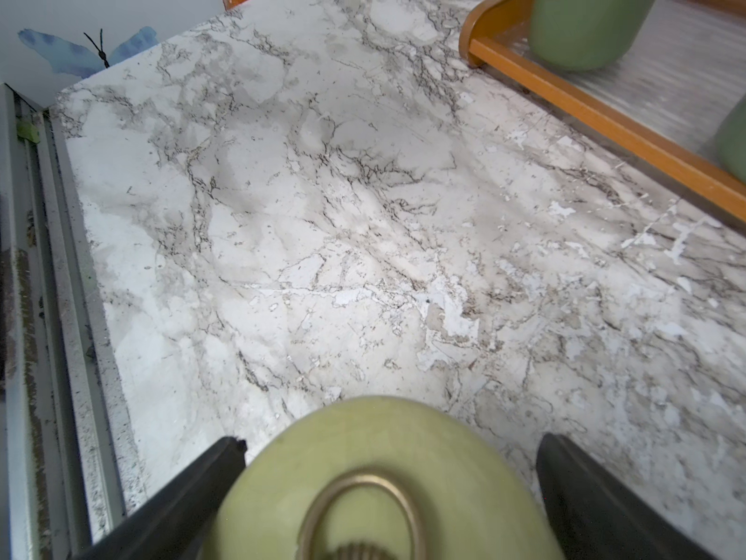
[INFO] jaw tip to the pale yellow-green canister at (x=384, y=479) distance: 3.7 cm
